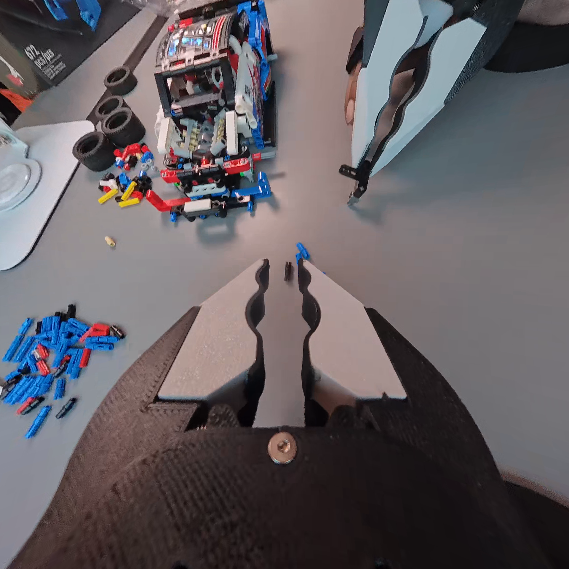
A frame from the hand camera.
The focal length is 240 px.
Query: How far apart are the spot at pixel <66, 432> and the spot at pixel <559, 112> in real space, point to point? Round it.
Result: 0.48 m
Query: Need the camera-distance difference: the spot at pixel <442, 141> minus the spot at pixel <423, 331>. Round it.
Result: 0.05 m
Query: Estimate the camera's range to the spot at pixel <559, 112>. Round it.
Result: 0.20 m
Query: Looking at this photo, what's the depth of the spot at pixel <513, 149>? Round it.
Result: 0.20 m
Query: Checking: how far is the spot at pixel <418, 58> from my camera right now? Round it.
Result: 0.19 m
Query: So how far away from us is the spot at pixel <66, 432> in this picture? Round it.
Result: 0.19 m
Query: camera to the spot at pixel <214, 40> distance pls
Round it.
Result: 0.21 m
